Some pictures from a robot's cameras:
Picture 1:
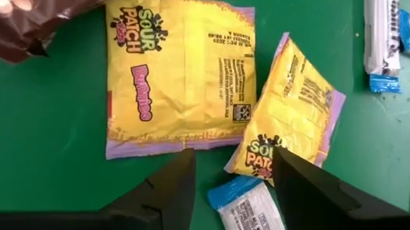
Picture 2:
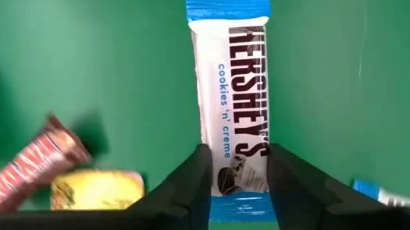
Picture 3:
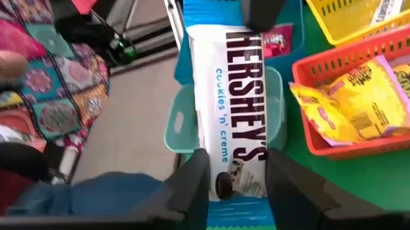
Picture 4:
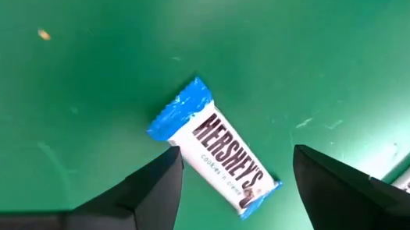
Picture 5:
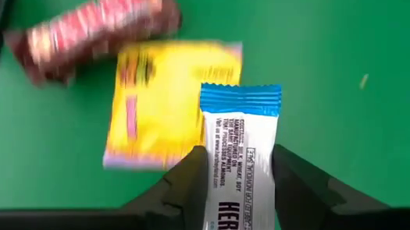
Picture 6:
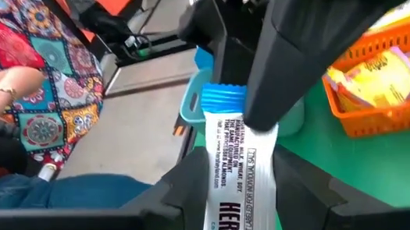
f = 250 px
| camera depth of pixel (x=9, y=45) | 68.4 inches |
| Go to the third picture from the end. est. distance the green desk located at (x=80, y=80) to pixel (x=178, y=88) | 1.6 inches |
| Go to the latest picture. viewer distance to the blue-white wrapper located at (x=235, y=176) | 3.8 inches |
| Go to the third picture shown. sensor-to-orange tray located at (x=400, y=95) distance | 9.4 inches |
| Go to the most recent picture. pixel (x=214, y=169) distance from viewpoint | 3.9 inches |
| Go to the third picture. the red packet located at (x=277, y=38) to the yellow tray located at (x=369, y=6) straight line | 4.8 inches |
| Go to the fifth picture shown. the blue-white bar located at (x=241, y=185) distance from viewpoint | 3.7 inches |
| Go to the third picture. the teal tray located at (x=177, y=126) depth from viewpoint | 13.9 inches |
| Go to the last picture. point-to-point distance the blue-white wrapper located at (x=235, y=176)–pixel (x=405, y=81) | 10.3 inches |
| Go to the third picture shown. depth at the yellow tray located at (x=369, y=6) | 12.9 inches |
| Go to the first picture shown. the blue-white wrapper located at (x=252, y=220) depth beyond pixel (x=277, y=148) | 1.0 inches |
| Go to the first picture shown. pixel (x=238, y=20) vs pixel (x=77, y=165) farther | pixel (x=238, y=20) |
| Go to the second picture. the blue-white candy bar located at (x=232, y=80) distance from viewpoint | 3.8 inches |
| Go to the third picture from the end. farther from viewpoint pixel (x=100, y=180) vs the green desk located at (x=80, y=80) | pixel (x=100, y=180) |
